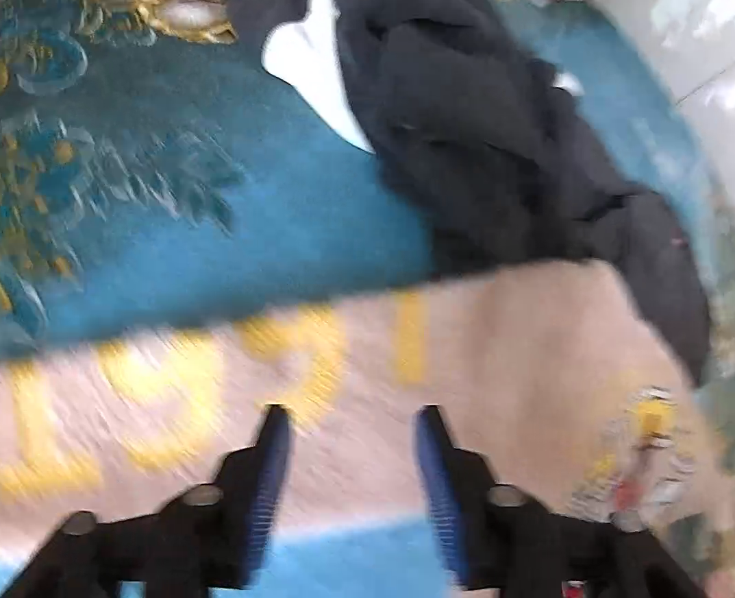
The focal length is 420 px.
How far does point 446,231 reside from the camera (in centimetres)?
28.2

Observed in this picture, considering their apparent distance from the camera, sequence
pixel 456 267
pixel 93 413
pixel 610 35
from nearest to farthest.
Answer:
pixel 93 413 < pixel 456 267 < pixel 610 35

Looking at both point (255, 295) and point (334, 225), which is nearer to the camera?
point (255, 295)

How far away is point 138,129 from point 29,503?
0.214m

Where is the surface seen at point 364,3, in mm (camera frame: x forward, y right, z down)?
(201, 0, -171)

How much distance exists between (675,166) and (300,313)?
0.899 m

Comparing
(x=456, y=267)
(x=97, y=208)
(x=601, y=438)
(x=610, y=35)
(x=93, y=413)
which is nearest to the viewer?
(x=93, y=413)

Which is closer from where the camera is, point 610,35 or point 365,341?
point 365,341

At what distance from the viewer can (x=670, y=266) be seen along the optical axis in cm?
31.2

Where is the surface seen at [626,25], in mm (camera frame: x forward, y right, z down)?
(1099, 981, -1015)

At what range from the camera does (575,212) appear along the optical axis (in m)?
0.293

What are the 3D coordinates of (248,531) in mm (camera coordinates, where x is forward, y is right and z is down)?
(68, -22, 44)

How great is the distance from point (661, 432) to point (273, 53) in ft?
1.317

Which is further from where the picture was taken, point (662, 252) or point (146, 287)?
point (662, 252)

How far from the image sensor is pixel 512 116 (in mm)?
236

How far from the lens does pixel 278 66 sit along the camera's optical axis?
270 mm

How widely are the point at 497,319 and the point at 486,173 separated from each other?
0.088m

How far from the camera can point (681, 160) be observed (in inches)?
29.56

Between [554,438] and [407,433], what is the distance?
93 mm

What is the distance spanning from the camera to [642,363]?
25.9 centimetres

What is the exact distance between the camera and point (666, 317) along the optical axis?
1.116 ft

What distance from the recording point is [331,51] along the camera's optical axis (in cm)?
25.1

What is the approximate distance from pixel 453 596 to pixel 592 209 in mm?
310
